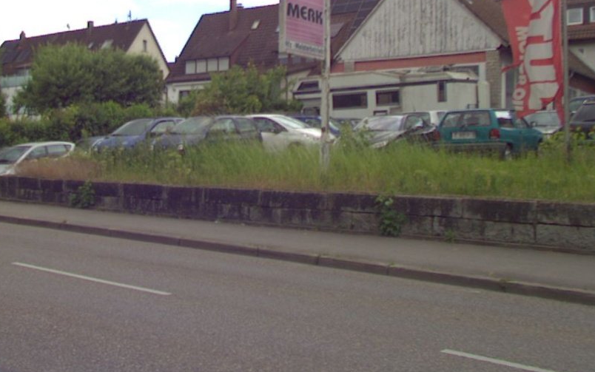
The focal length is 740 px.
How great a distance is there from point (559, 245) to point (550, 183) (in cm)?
109

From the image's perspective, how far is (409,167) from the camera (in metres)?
14.3

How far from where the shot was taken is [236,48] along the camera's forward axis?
55.9m

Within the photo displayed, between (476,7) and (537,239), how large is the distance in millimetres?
21713

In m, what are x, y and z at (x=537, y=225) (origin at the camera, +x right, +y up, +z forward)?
(3.32, -0.53, 11.39)

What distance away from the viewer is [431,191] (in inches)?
490

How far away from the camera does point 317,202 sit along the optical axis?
13135mm

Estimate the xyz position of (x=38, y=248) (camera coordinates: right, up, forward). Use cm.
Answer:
(-391, -95, 1079)

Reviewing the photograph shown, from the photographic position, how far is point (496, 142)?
17.2m

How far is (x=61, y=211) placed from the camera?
1605cm

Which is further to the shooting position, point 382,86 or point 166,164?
point 382,86

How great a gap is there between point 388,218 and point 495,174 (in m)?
1.73

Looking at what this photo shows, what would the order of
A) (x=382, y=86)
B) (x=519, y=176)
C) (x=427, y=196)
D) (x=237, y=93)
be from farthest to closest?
(x=237, y=93) → (x=382, y=86) → (x=519, y=176) → (x=427, y=196)

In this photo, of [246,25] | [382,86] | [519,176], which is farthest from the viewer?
[246,25]

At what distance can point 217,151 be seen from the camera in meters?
16.9

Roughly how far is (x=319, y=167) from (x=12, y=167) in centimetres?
977

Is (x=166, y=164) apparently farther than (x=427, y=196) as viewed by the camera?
Yes

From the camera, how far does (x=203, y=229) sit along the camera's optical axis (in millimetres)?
12824

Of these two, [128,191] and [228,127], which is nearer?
[128,191]

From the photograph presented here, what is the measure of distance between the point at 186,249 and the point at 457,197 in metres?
4.19

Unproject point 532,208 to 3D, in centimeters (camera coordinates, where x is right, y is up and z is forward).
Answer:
(325, -28, 1137)

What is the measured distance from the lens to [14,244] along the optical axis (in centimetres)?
1131

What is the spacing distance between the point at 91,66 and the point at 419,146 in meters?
23.4
